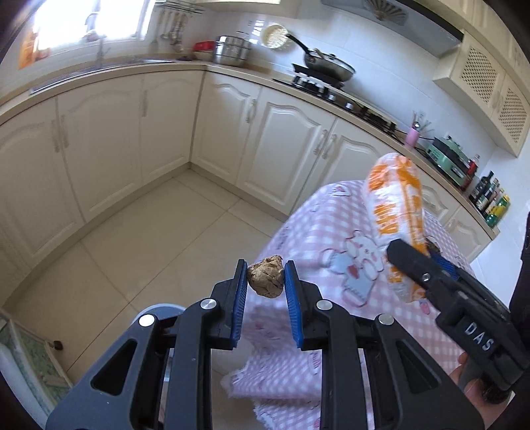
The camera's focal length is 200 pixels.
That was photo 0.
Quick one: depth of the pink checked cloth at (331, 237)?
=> Approximately 26.4 centimetres.
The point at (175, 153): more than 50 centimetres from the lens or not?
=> Yes.
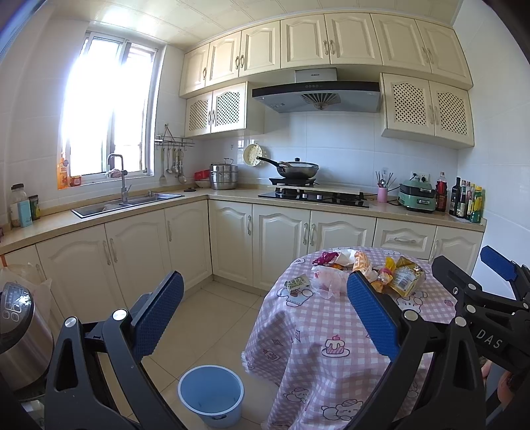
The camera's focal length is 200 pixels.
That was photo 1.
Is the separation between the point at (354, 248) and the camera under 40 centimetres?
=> No.
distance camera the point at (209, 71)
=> Approximately 148.7 centimetres.
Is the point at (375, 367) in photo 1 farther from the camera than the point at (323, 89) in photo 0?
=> No.
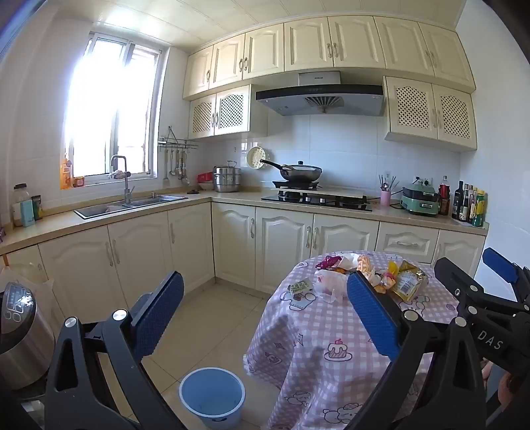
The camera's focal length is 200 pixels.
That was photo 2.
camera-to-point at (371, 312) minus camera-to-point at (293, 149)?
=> Approximately -167.4 centimetres.
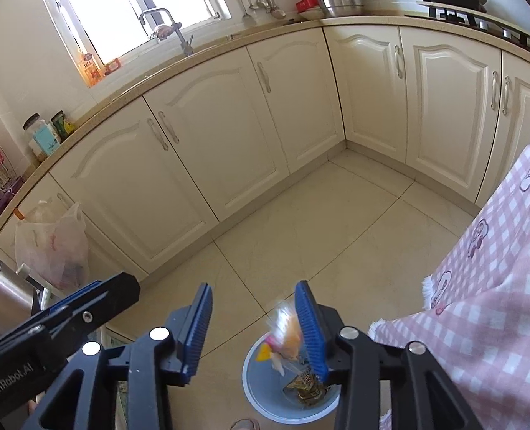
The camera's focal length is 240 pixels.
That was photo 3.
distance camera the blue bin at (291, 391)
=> Approximately 56.2 centimetres.
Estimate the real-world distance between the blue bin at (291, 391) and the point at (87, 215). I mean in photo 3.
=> Approximately 92.8 centimetres.
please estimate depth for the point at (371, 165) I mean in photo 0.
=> Approximately 86.1 centimetres.
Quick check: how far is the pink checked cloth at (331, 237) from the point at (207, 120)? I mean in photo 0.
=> Approximately 115.3 centimetres.
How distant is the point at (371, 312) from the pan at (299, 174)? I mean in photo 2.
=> Approximately 139.6 centimetres.
